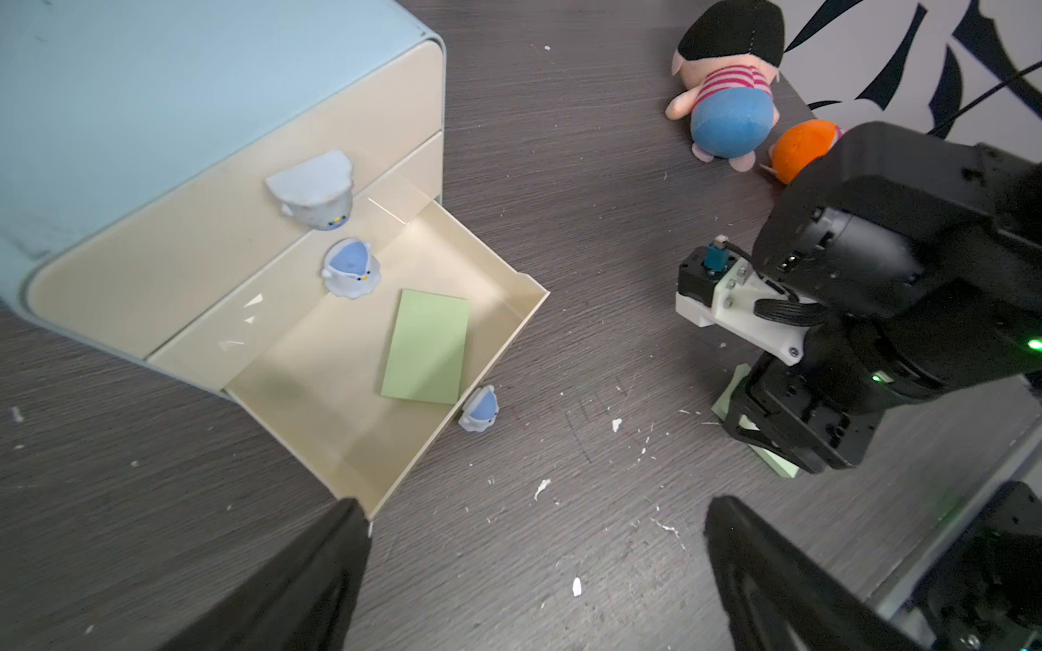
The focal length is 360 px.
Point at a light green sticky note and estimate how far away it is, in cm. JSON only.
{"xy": [425, 360], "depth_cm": 26.8}
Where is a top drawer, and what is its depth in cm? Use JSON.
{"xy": [128, 288], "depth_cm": 11.4}
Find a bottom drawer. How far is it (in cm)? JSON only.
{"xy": [356, 435], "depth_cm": 24.3}
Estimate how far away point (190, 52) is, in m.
0.126
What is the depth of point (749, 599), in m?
0.081
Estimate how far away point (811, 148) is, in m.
0.414
